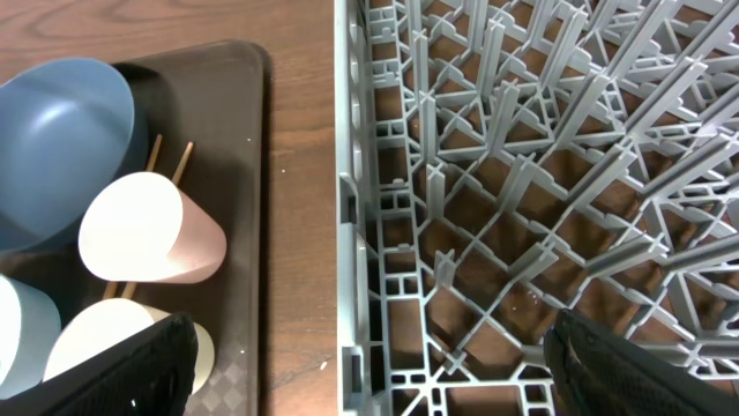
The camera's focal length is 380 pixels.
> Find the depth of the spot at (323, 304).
Approx. 299 millimetres
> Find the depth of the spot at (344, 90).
Approx. 245 millimetres
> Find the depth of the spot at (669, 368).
Approx. 64 millimetres
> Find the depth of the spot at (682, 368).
Approx. 235 millimetres
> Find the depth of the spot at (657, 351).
Approx. 242 millimetres
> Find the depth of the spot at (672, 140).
Approx. 281 millimetres
